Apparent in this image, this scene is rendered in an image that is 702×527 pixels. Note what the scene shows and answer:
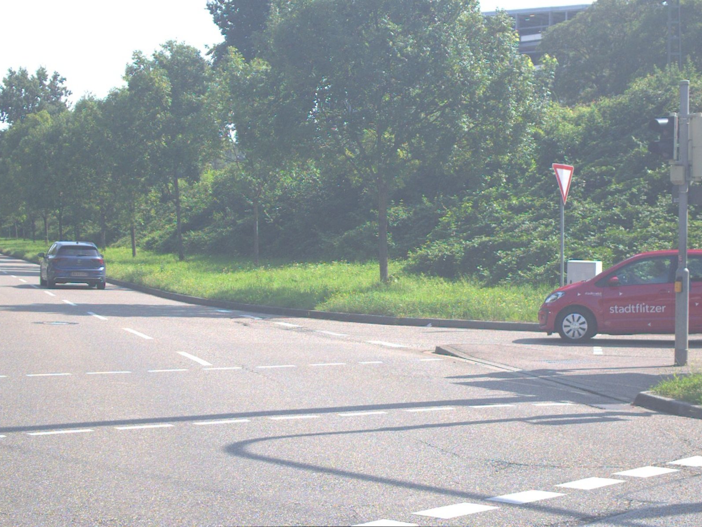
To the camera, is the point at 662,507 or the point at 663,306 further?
the point at 663,306

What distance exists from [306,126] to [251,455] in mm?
24414

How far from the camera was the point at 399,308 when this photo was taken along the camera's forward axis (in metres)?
29.8

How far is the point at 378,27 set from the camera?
34.6m

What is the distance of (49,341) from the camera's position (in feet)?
71.3

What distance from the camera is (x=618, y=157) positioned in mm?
38962

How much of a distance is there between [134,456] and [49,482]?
121 cm

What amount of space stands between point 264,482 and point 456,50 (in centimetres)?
2477

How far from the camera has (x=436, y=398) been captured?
49.3 feet

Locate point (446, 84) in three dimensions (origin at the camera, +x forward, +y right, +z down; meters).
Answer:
(33.27, 2.12, -3.93)

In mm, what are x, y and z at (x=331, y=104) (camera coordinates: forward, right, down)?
(34766, -463, -3653)

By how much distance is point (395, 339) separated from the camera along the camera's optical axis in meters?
23.7

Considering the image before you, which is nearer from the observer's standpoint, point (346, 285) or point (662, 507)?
point (662, 507)

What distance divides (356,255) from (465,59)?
614 inches

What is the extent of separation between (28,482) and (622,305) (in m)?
15.2

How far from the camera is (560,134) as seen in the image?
41297 mm

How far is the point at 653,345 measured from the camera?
23.1 m

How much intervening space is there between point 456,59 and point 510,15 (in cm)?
234

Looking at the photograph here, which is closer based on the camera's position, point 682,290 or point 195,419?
point 195,419

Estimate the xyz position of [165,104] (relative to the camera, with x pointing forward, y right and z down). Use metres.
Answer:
(63.54, -7.87, -6.69)

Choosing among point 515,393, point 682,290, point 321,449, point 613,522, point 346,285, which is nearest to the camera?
point 613,522

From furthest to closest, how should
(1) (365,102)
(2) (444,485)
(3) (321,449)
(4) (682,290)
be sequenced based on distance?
1. (1) (365,102)
2. (4) (682,290)
3. (3) (321,449)
4. (2) (444,485)

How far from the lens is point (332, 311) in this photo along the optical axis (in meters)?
31.4
